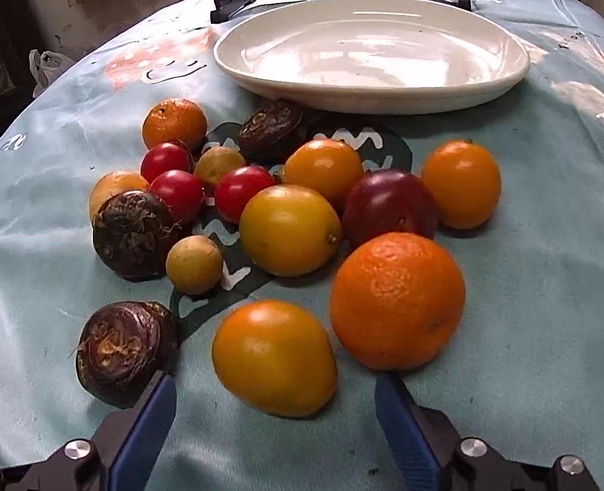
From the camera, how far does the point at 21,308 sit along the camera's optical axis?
0.172 metres

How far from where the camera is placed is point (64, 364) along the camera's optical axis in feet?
0.469

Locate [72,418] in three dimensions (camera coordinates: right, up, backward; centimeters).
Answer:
(-10.1, -7.4, -12.3)

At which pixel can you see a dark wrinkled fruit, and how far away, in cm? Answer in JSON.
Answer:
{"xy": [124, 353], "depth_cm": 11.8}

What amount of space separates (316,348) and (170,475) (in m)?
0.072

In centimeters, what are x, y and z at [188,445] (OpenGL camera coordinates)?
(-4.0, -7.2, -11.2)

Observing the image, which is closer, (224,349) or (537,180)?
(224,349)

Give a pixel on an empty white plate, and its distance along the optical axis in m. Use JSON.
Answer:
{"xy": [370, 50], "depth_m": 0.289}

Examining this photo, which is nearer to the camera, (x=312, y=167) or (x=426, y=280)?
(x=426, y=280)

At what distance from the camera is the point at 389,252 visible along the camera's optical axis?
0.110 m

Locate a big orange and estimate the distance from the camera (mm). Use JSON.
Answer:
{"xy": [397, 302], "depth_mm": 103}

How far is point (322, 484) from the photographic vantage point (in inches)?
3.93

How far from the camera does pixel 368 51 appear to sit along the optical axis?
0.940ft

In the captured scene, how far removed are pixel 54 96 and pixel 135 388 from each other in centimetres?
45.8

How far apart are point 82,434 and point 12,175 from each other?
0.310m

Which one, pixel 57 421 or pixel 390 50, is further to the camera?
pixel 390 50

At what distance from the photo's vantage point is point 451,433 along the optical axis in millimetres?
78

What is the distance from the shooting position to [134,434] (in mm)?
75

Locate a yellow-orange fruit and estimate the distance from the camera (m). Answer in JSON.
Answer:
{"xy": [275, 356], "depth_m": 0.105}

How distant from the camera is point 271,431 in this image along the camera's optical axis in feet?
0.375

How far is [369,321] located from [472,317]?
53 mm
